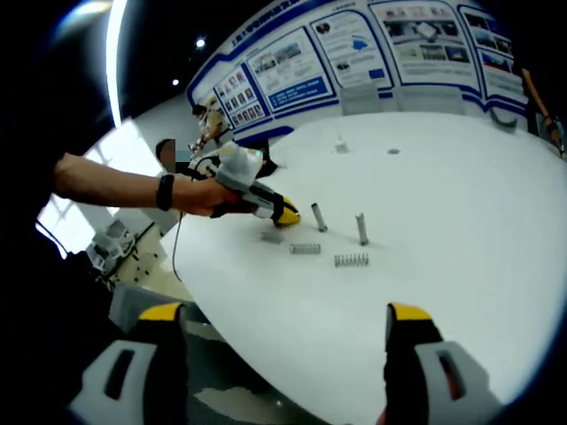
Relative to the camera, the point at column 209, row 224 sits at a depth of 54.6 cm.
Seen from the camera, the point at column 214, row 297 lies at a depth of 30.9 cm.
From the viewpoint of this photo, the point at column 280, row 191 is 52.1 cm away.
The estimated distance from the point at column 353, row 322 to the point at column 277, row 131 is 315.9 cm.
